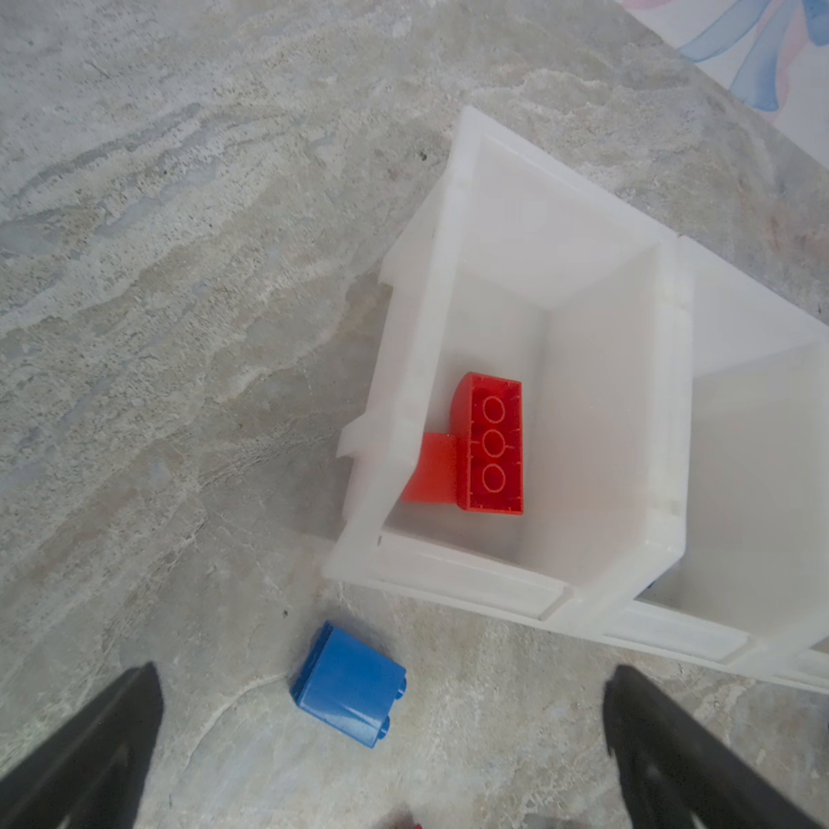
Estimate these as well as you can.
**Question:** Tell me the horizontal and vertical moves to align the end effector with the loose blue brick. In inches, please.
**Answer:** 1 inch left, 4 inches down

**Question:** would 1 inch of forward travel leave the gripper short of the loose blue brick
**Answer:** Yes

